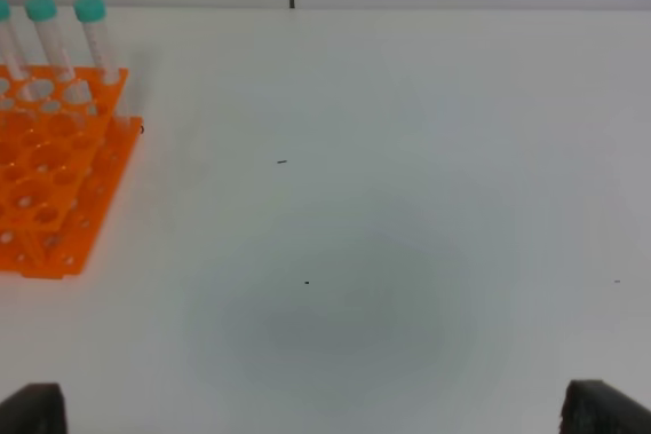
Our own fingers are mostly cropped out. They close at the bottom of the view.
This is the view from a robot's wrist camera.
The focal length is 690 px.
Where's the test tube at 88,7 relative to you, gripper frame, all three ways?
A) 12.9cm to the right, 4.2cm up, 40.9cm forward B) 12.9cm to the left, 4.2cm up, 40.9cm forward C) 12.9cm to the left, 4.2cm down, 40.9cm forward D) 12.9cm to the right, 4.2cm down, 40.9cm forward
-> B
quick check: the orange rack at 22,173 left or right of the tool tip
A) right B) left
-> B
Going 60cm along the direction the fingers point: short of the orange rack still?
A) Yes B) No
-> B
